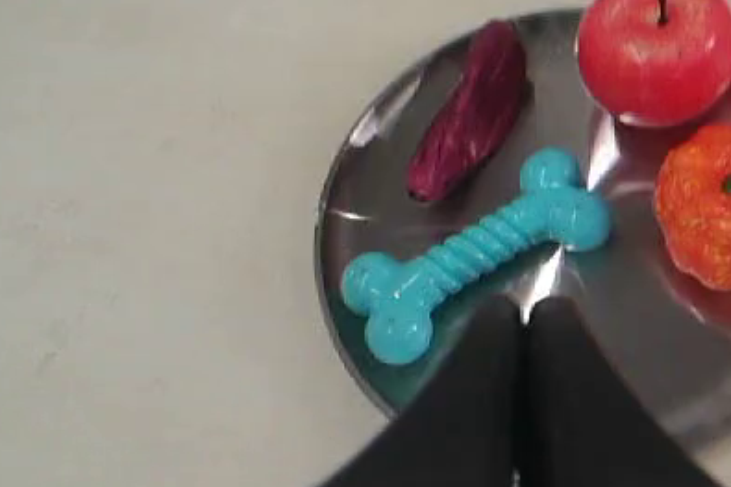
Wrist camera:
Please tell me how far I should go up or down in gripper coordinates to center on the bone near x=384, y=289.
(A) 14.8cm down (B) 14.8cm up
(A) 14.8cm down
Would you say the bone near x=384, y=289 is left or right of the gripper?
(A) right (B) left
(B) left
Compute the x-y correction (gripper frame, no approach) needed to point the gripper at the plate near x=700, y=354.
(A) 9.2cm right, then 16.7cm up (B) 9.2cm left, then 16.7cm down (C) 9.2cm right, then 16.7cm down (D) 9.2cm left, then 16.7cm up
(C) 9.2cm right, then 16.7cm down
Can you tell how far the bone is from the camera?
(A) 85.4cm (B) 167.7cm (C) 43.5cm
(C) 43.5cm
